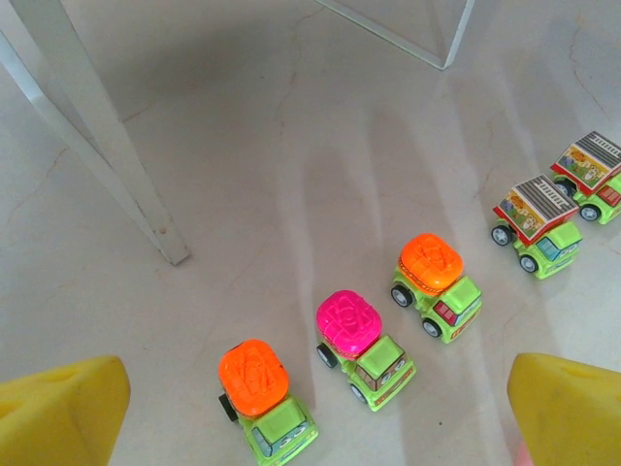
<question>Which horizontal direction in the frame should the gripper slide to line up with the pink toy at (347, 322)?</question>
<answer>right</answer>
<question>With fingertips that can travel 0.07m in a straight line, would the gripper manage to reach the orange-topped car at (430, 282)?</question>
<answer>no</answer>
